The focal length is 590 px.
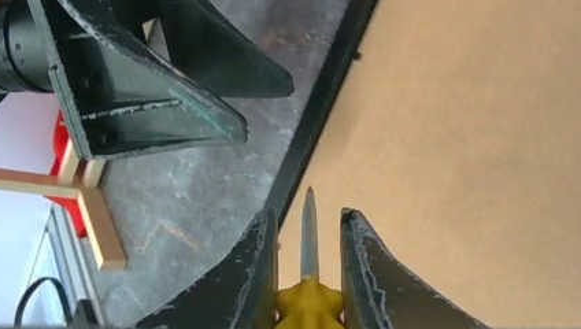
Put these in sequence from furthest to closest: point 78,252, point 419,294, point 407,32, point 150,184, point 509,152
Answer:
point 78,252, point 150,184, point 407,32, point 509,152, point 419,294

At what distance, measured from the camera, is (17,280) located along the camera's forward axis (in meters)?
0.851

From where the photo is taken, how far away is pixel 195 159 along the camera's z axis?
49.0 cm

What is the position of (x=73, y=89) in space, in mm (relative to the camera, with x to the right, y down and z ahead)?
(-101, -35, 281)

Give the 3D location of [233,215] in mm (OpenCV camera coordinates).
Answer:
(-40, 36, 425)

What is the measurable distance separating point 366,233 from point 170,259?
40.1 cm

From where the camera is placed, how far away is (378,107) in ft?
0.943

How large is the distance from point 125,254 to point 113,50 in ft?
1.133

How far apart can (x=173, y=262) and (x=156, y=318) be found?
16.60 inches

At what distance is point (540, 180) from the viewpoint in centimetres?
21.3

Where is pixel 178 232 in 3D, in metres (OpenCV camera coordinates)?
(-0.091, 0.056, 0.495)

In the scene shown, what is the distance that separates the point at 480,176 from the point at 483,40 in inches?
2.25

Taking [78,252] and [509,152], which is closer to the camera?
[509,152]

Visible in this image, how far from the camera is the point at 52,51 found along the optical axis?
0.896 feet

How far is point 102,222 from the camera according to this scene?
61.4cm

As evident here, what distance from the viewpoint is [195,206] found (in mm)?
477

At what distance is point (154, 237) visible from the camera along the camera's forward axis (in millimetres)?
530

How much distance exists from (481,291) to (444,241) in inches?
1.04

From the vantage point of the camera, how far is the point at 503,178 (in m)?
0.226

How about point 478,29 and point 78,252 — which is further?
point 78,252

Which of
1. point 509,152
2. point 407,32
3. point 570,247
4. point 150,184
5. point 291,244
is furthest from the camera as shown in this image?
point 150,184

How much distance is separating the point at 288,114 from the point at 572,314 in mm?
229

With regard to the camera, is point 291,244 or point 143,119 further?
point 291,244
